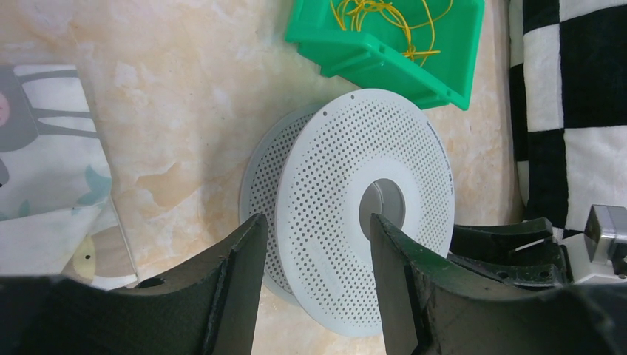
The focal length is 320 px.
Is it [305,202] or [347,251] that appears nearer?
[305,202]

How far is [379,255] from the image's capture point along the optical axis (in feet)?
0.398

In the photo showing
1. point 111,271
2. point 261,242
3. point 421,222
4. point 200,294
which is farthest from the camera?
point 421,222

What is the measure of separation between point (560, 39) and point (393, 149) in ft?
1.216

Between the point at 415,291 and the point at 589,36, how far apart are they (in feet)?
1.736

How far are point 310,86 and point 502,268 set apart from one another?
0.253 m

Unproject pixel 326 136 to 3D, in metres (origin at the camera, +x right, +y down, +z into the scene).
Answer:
(0.005, -0.029, 0.227)

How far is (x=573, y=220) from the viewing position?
0.448 m

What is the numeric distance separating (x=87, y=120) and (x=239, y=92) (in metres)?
0.107

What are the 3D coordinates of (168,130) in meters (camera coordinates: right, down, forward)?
(-0.108, -0.034, 0.229)

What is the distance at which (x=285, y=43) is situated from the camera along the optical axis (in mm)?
283

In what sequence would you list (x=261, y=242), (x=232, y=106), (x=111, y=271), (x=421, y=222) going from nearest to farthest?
(x=261, y=242)
(x=111, y=271)
(x=232, y=106)
(x=421, y=222)

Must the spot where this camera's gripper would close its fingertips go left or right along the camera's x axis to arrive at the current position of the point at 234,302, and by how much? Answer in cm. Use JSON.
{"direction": "left", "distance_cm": 2.4}

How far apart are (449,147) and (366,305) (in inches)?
10.48

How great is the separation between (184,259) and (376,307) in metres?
0.154

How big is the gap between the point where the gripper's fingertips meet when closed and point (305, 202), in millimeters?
69

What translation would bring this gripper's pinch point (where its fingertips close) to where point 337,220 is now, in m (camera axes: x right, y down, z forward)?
(0.014, 0.012, 0.085)

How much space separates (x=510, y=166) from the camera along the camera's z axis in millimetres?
528

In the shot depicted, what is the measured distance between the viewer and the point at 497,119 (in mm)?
504

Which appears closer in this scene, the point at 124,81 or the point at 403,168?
the point at 124,81

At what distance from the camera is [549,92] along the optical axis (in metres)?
0.459

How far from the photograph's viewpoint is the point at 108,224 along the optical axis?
0.205 meters

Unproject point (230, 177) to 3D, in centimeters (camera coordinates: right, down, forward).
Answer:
(-7.1, 0.0, 25.6)

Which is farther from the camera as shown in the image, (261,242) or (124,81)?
(124,81)

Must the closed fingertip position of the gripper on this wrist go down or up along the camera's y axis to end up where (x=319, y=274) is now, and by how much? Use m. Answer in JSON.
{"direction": "down", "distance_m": 0.049}

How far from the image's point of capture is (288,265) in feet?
0.691

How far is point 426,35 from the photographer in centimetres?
34.2
